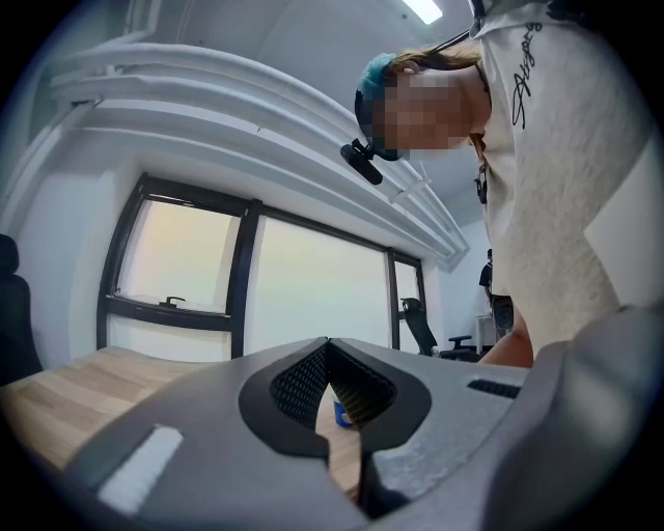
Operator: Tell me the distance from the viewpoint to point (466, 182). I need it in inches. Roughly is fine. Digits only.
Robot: 94
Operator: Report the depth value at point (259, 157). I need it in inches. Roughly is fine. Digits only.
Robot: 37
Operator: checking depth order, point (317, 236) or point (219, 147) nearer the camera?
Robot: point (219, 147)
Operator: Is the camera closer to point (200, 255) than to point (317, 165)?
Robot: Yes.
